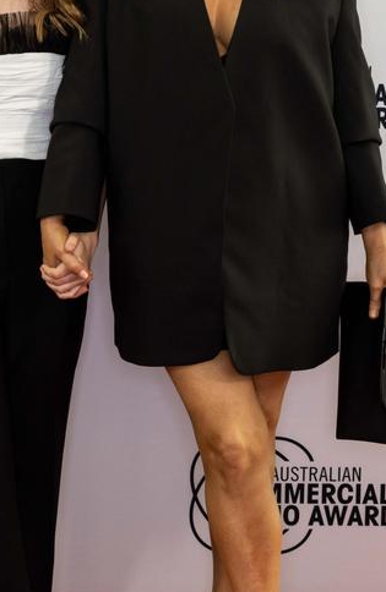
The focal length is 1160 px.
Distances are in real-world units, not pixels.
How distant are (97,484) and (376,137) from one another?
1.33 meters

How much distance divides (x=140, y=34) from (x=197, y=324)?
0.61 metres

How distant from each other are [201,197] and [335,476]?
4.13 feet

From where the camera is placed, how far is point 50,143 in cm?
237

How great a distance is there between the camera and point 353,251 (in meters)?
3.23

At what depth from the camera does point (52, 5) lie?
7.76 feet

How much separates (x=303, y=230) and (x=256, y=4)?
19.0 inches

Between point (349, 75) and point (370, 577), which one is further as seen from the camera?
point (370, 577)

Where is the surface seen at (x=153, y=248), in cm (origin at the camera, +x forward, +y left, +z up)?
(241, 8, 10)

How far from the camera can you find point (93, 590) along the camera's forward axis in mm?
3341

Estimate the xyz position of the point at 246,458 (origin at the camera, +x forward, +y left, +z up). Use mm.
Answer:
(2449, -112, -336)

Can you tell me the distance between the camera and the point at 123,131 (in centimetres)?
239

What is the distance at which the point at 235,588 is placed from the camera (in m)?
2.51

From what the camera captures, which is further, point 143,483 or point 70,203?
point 143,483

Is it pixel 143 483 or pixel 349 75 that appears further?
pixel 143 483

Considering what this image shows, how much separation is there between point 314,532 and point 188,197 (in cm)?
137

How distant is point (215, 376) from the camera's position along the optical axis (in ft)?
8.05

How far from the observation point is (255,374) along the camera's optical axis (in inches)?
97.6

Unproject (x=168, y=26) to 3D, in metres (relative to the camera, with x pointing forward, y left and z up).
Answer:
(2.35, 0.05, 0.55)

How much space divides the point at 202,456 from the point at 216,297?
35 cm

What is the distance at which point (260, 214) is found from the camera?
94.3 inches
